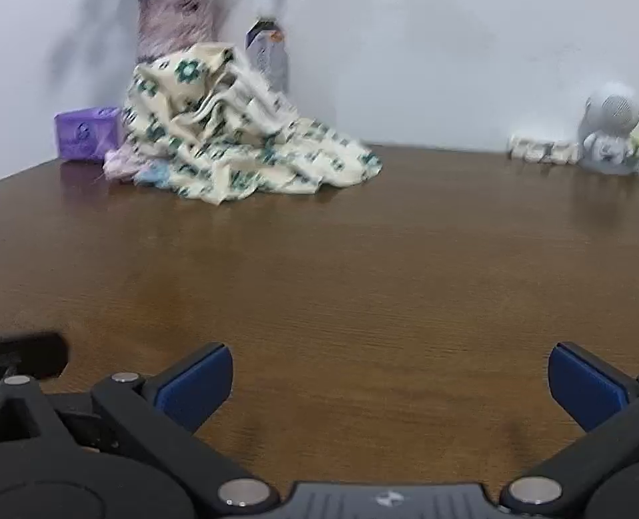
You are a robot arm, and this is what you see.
pixel <470, 127> camera distance: 0.729 metres
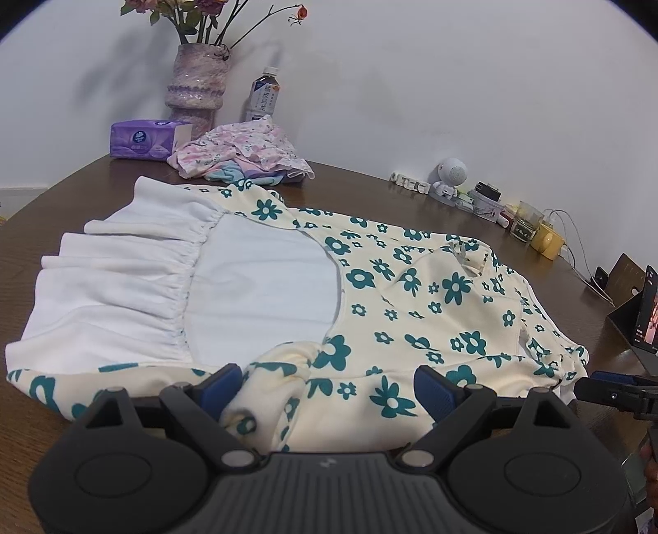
pixel <372, 417> camera distance: 0.165 metres
